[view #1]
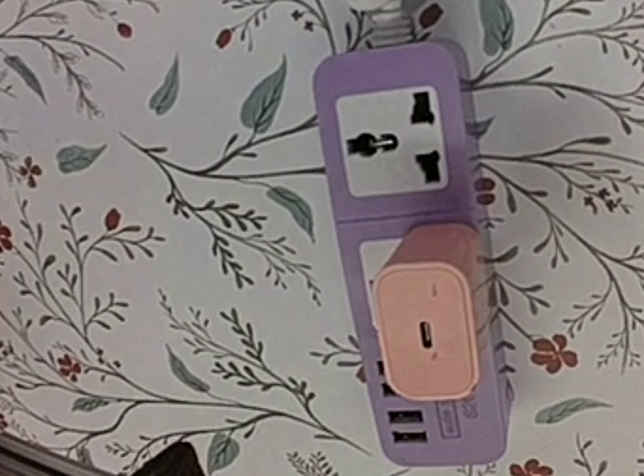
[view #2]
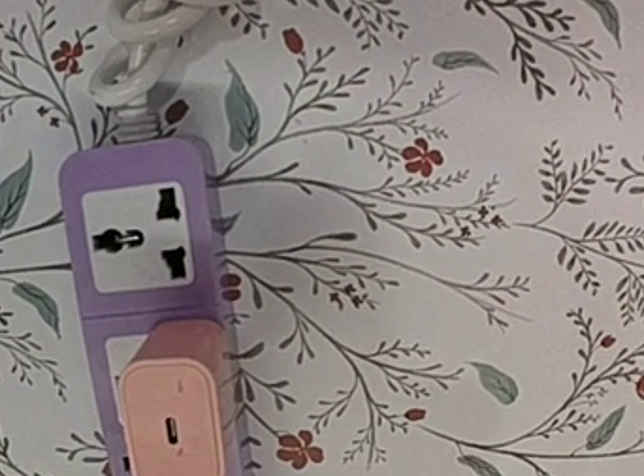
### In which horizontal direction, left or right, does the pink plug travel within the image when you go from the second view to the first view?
Right

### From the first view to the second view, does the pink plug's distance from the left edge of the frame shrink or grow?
Shrink

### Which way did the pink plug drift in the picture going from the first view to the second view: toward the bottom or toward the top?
Toward the bottom

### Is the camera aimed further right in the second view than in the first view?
Yes

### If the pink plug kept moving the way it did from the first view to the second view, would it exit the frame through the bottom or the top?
The bottom

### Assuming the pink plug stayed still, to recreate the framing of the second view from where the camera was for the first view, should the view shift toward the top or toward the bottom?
Toward the top

